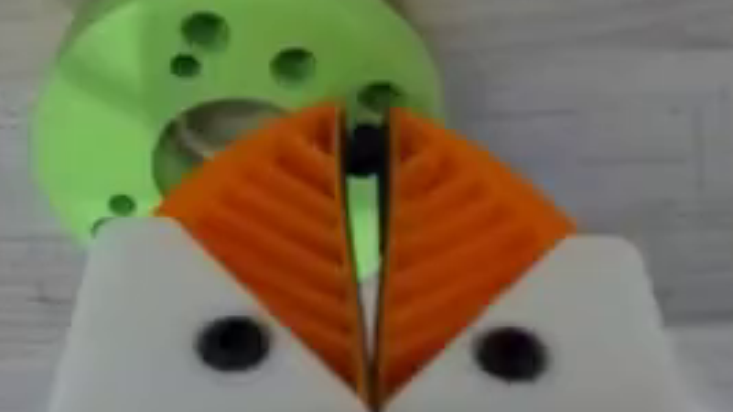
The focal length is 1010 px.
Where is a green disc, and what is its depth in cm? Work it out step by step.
Location: (234, 31)
Edge pixels: (34, 130), (389, 6)
Apparent span = √((389 - 34)² + (130 - 6)²) = 376 px
True span ≈ 7.7 cm
Depth = focal length · true span / apparent span = 1010 · 7.7 / 376 = 20.7 cm
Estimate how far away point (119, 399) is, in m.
0.124
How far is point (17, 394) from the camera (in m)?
0.283
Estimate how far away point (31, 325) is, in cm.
26.7
